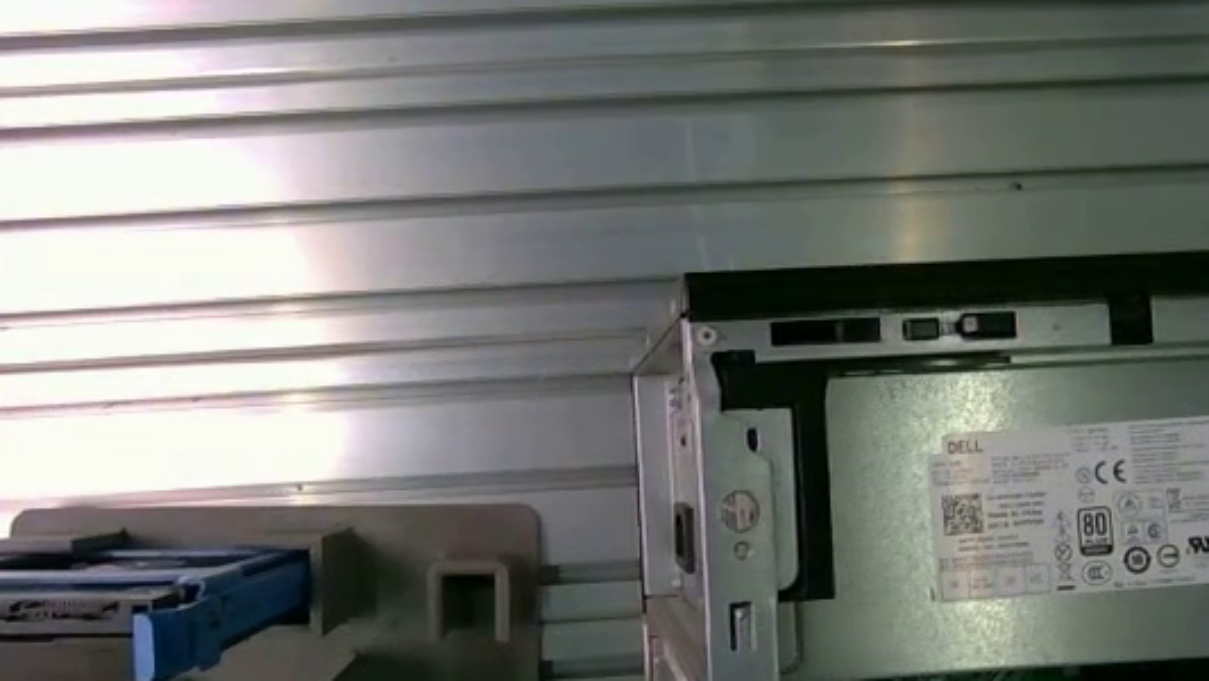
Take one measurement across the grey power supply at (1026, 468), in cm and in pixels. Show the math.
Physical span ≈ 7.8 cm
Edge pixels: (1019, 354), (1040, 664)
Span in pixels = sqrt((1040 - 1019)^2 + (664 - 354)^2) = 311 px
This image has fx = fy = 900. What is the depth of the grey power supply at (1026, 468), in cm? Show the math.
Distance = focal length * physical span / span in pixels = 900 * 7.8 / 311 = 22.6 cm
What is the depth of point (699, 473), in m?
0.21
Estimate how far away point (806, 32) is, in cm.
39.1
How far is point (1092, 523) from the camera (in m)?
0.23
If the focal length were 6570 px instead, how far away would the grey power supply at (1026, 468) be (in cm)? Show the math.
Distance = focal length * physical span / span in pixels = 6570 * 7.8 / 311 = 164.8 cm
